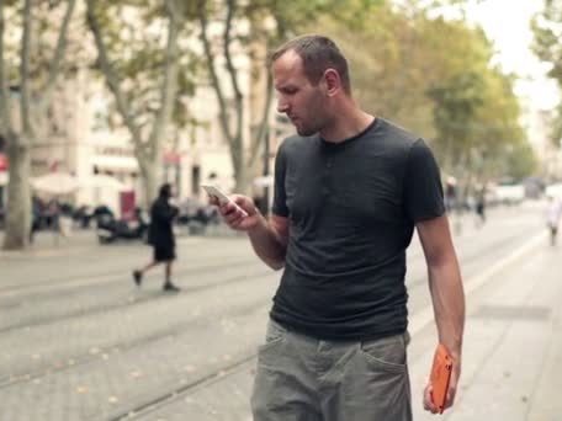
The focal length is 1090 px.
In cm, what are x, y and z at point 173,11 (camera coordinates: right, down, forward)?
(-296, -546, 2990)

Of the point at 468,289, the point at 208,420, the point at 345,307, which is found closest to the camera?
the point at 345,307

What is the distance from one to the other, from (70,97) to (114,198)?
6.75 m

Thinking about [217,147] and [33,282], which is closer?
[33,282]

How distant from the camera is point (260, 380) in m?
3.44

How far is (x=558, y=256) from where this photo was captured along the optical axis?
2841 centimetres

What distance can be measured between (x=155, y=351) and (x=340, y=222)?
7.26m

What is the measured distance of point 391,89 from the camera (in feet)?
203

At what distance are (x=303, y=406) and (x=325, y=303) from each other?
35 cm

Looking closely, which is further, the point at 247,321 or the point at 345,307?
the point at 247,321

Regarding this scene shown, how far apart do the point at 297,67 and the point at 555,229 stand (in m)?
33.0

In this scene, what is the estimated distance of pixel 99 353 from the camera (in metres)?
10.0

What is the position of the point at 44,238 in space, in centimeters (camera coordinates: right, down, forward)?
(-767, 90, 3534)

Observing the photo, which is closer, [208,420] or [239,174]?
[208,420]

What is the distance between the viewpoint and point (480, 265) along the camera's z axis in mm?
24500

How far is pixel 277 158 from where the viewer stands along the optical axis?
3551 mm

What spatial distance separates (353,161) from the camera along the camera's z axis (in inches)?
130

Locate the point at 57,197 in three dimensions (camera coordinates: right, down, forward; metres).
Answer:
(-8.04, -0.47, 39.11)

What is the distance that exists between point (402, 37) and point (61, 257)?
38351 mm

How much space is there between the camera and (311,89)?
3.25 meters

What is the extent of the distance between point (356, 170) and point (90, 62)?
3186 centimetres

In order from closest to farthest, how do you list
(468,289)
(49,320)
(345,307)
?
(345,307)
(49,320)
(468,289)

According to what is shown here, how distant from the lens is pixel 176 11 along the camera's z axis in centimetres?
3017
